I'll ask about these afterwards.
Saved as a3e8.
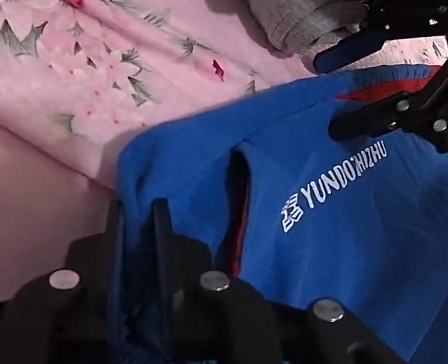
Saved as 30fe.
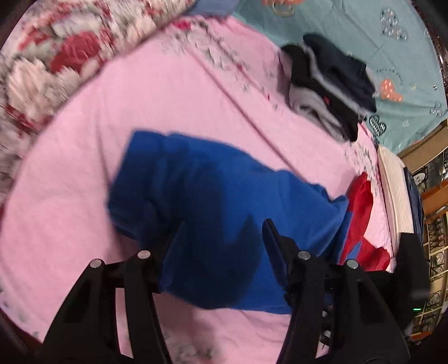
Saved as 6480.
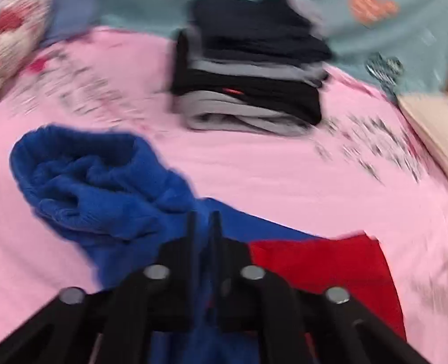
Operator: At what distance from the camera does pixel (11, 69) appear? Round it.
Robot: 34 cm
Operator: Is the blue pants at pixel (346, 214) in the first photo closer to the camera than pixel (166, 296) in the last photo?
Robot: no
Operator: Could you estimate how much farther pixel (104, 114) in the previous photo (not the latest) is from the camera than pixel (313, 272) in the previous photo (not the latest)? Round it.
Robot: 10 cm
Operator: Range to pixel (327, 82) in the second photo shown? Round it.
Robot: 27 cm
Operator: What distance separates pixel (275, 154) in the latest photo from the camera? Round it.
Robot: 42 cm
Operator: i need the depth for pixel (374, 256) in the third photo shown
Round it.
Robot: 26 cm
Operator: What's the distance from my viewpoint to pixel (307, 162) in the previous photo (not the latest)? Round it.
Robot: 29 cm
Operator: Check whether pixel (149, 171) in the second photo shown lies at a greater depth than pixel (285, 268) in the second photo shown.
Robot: yes
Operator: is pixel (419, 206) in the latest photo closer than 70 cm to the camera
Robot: yes
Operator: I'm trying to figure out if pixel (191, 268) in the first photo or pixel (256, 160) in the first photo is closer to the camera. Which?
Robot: pixel (191, 268) in the first photo
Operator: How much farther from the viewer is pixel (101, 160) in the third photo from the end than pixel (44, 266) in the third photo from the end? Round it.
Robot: 3 cm
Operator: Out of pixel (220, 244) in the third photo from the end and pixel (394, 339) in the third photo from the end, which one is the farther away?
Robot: pixel (394, 339) in the third photo from the end
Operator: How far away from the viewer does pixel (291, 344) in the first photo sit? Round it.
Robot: 8 cm
